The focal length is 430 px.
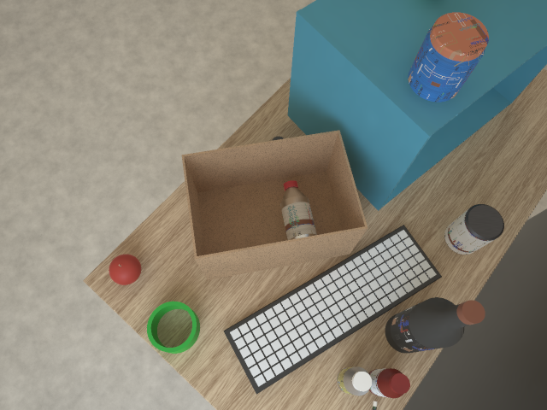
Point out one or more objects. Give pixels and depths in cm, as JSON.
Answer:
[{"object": "bottle", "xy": [354, 381], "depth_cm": 68.9}]

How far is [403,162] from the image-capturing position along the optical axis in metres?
0.74

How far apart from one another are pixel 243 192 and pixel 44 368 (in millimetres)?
1118

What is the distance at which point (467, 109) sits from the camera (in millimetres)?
1027

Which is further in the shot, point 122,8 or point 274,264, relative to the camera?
point 122,8

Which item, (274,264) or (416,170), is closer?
(274,264)

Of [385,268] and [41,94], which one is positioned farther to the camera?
[41,94]

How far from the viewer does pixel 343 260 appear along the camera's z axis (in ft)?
2.88

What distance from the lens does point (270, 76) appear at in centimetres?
200.1

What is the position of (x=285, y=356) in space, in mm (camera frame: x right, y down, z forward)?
(22, 285, 804)

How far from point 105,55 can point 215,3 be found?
23.84 inches

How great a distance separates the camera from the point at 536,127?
1022 mm

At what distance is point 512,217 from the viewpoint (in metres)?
0.94

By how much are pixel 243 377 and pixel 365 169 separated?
1.541 feet

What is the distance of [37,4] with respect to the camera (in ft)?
7.02

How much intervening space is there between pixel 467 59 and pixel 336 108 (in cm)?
28.0

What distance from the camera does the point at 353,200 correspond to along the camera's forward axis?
0.79 metres

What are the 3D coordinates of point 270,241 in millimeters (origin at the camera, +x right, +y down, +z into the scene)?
(-6, 77, 902)
